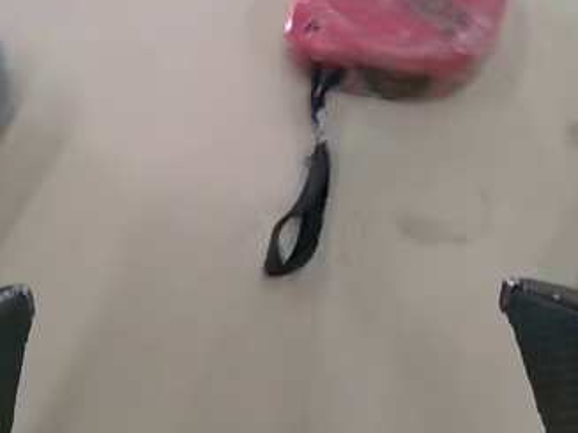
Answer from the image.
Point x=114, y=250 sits 17 cm from the camera.
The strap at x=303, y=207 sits 18 cm from the camera.
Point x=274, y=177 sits 19 cm from the camera.
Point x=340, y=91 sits 20 cm from the camera.
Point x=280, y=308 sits 17 cm from the camera.
